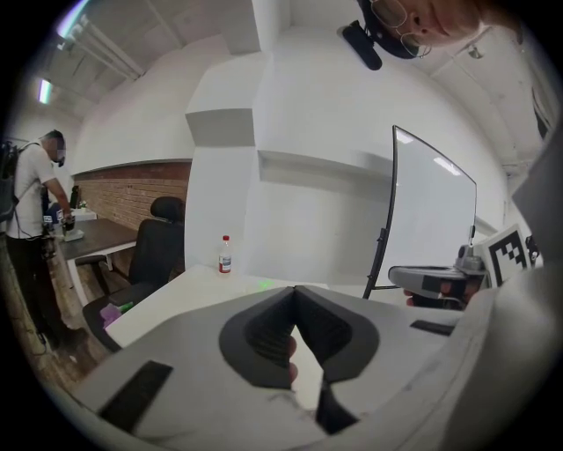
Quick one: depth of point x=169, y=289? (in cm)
I'd estimate 40.5 centimeters.
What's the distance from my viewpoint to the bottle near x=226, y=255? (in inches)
Depth: 24.4 inches.
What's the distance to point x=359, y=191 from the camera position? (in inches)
Roughly 34.3 inches from the viewpoint.
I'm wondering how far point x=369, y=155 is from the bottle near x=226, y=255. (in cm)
Just about 99.9 centimeters.
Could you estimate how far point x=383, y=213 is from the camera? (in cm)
Its depth is about 88.6 centimeters.
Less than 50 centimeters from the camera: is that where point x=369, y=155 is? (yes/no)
no
